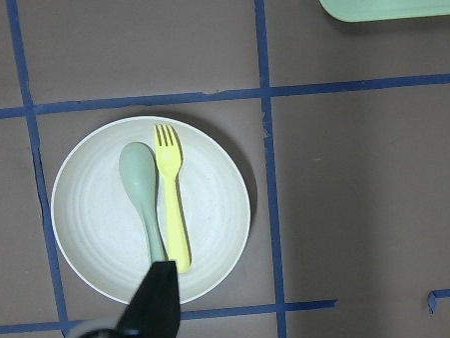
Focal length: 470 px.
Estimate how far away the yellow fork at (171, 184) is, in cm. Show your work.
Physical span ≈ 16.1 cm
Opposite edges: (165, 124), (182, 273)
Apparent span = sqrt((182 - 165)^2 + (273 - 124)^2) = 150 px
Distance from the camera = focal length * physical span / apparent span = 470 * 16.1 / 150 = 50.4 cm
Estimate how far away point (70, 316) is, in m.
0.520
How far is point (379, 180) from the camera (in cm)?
50.0
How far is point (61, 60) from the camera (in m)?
0.469
